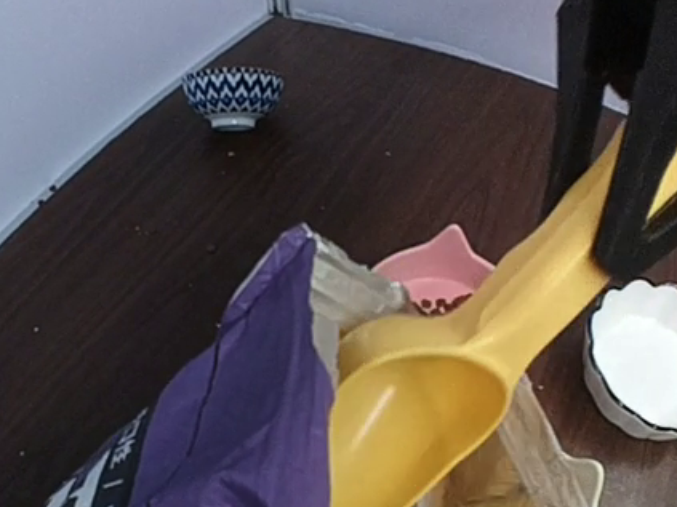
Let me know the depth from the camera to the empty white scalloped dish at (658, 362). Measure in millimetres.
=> 395
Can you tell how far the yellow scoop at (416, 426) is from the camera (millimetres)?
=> 164
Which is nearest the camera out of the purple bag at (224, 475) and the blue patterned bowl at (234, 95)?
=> purple bag
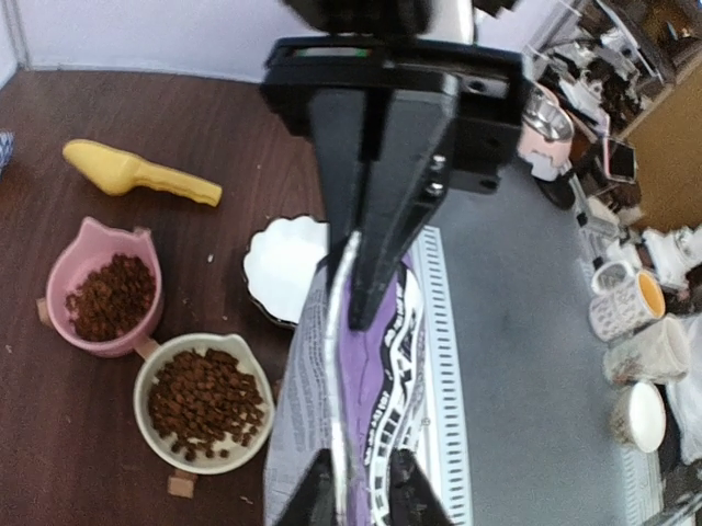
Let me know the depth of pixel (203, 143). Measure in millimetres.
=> 484
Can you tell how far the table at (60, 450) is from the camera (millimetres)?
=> 257
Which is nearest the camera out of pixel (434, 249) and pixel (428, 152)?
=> pixel (428, 152)
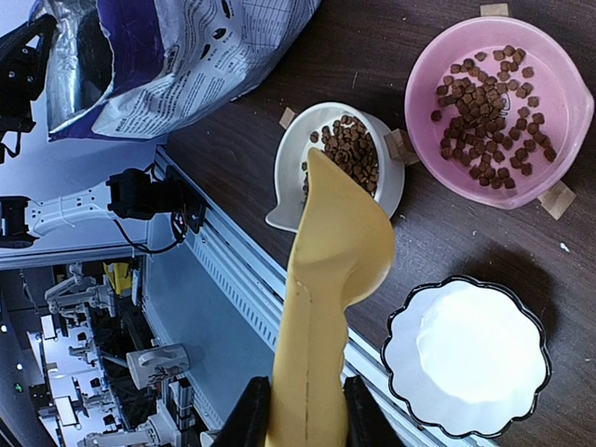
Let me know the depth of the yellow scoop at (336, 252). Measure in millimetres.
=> 123
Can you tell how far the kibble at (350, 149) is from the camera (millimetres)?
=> 275
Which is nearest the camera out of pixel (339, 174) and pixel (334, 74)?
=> pixel (339, 174)
